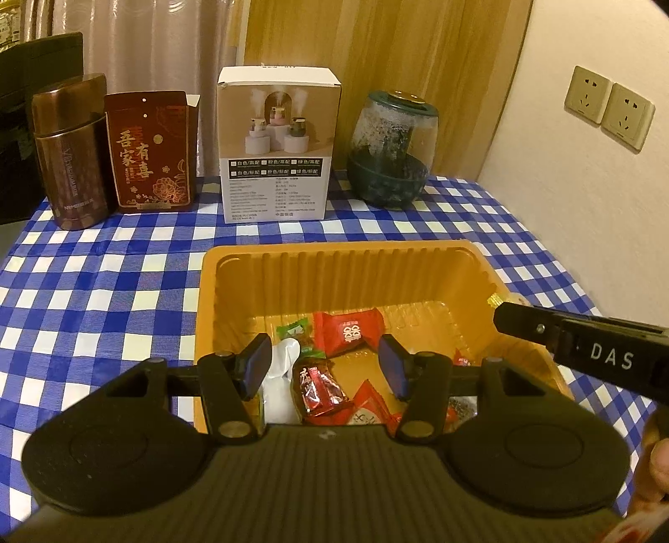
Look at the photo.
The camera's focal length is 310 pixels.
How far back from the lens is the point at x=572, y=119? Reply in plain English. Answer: Looks like 368 millimeters.
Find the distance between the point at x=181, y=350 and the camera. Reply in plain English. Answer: The depth is 243 millimeters.
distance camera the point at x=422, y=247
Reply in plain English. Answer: The point at x=422, y=247 sits about 295 millimeters away.
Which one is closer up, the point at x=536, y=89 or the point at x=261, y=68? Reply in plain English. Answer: Should be the point at x=261, y=68.
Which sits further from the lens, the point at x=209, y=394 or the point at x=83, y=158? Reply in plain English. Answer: The point at x=83, y=158 lies farther out.
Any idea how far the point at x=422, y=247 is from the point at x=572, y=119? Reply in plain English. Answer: Somewhere around 412 millimeters.
